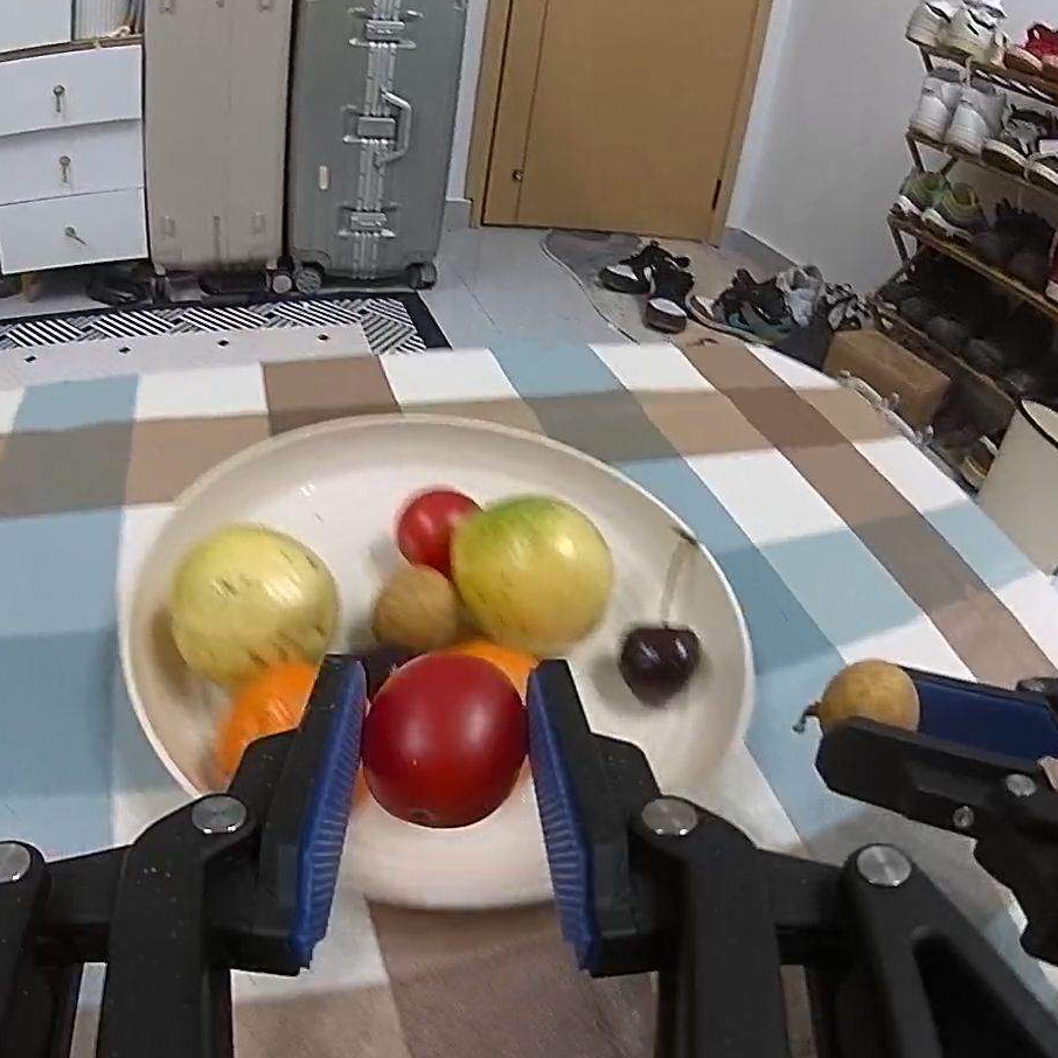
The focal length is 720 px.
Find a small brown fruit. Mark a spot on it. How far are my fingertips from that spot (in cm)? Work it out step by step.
Where the fingertips would meet: at (444, 680), depth ~ 13.1 cm
Small brown fruit: at (415, 610), depth ~ 25.4 cm
Forward = object depth - fingertip depth = 25.4 - 13.1 = 12.3 cm
Right of the fingertips ~ -1.0 cm
Down from the fingertips ~ 0.7 cm
Total distance = sqrt(forward**2 + right**2 + down**2) = sqrt(12.3**2 + (-1.0)**2 + 0.7**2) = 12.4 cm
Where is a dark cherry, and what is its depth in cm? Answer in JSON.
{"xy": [661, 658], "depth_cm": 25.3}
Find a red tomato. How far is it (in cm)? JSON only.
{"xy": [447, 726], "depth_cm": 12.8}
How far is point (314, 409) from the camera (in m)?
0.409
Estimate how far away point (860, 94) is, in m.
1.954
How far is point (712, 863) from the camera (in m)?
0.066
